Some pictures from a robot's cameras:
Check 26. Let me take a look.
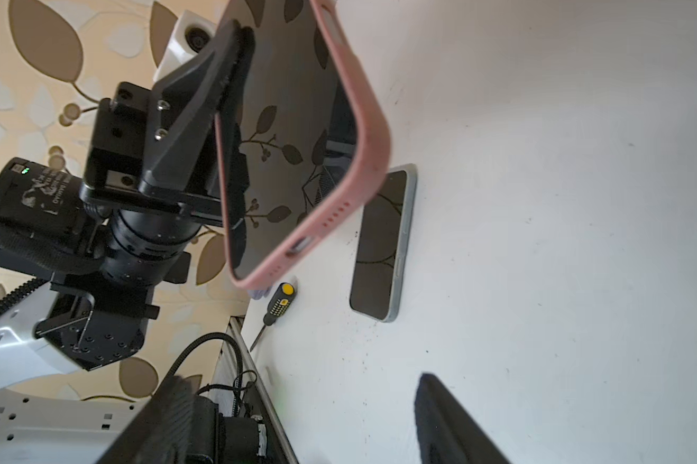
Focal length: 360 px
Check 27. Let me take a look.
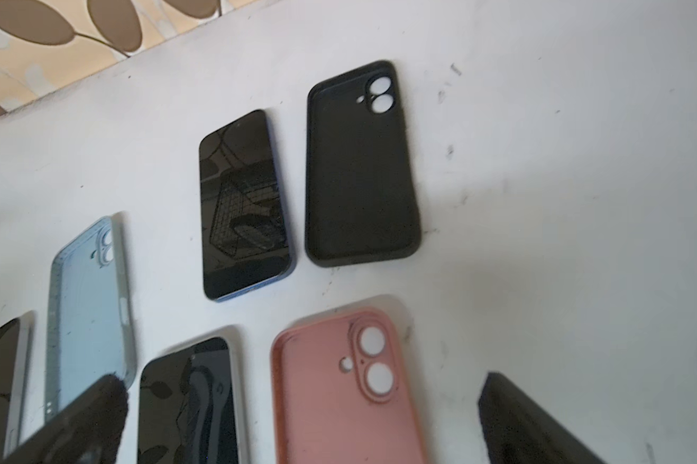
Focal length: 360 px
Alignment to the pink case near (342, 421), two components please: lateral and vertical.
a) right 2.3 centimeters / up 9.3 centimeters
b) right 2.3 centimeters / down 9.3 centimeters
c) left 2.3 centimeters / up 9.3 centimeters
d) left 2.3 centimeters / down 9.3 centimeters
b)
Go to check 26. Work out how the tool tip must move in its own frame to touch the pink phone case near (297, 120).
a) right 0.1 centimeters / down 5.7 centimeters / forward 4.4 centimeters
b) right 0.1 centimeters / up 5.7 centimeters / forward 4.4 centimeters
b)
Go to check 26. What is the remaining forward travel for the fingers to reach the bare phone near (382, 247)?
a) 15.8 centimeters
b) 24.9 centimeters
b)
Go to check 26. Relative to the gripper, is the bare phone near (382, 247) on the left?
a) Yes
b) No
b)
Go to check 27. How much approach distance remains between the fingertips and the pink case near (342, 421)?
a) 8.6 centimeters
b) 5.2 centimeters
b)
